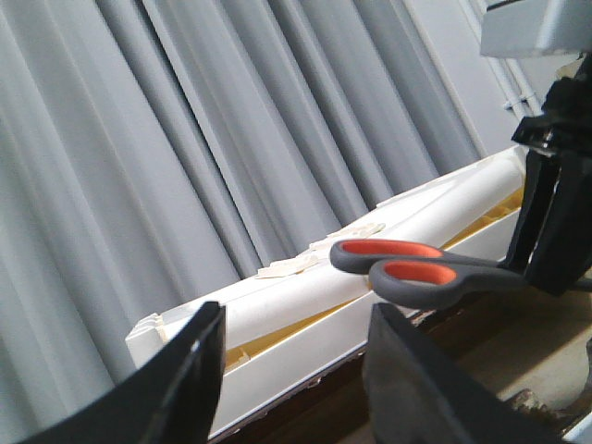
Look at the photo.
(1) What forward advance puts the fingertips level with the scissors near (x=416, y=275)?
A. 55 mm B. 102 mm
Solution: B.
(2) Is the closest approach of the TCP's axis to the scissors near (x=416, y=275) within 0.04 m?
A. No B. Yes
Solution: A.
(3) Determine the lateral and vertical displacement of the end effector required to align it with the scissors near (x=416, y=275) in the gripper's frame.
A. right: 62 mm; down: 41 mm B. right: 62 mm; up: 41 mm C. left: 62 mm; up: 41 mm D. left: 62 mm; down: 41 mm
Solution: A.
